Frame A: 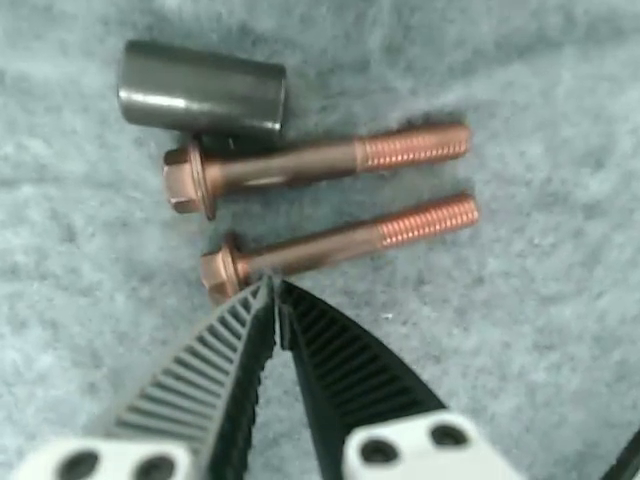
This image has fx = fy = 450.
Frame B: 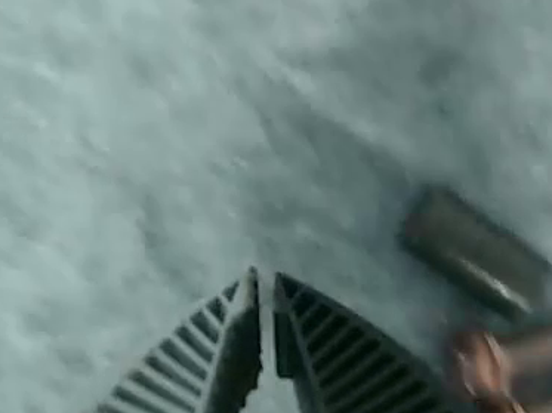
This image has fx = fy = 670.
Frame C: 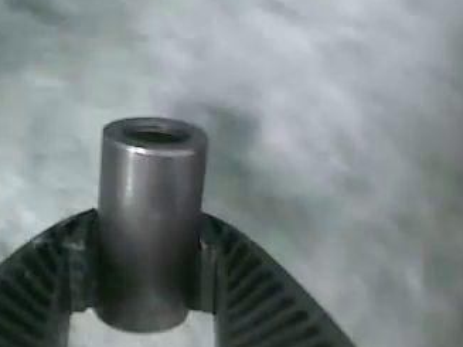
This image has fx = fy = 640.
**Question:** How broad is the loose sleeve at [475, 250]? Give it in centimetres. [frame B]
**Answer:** 1.8 cm.

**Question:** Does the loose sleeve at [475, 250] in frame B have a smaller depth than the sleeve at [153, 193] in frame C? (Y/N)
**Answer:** N.

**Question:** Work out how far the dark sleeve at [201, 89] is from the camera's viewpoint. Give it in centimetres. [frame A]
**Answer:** 11.3 cm.

